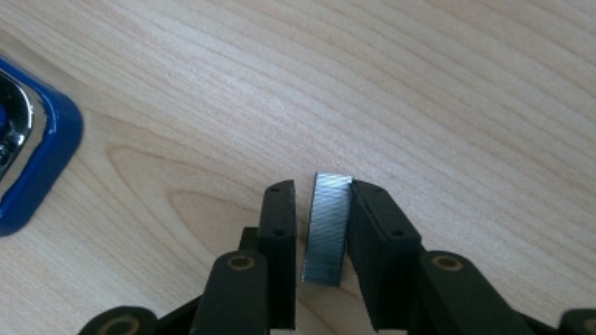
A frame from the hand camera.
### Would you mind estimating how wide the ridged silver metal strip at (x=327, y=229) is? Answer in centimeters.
1.0 cm.

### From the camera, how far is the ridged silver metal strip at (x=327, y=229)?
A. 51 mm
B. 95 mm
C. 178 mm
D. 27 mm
B

